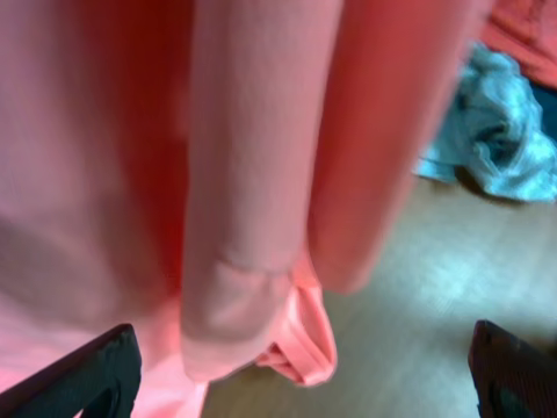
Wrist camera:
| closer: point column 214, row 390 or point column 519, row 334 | point column 214, row 390 |
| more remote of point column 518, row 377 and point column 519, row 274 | point column 519, row 274 |
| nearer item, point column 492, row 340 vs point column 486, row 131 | point column 492, row 340 |
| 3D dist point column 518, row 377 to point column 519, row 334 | 15.1 inches |
